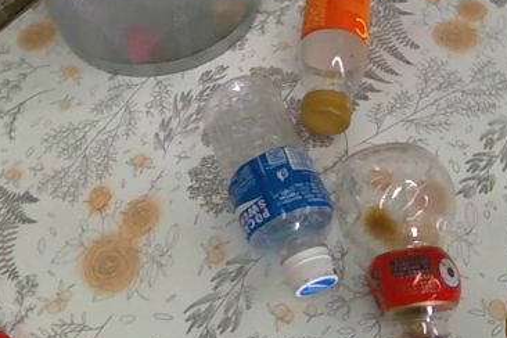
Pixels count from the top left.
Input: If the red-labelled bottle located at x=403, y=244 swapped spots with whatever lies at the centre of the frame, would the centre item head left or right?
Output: right
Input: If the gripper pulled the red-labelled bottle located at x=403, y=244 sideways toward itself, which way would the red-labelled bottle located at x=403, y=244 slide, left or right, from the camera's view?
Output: left
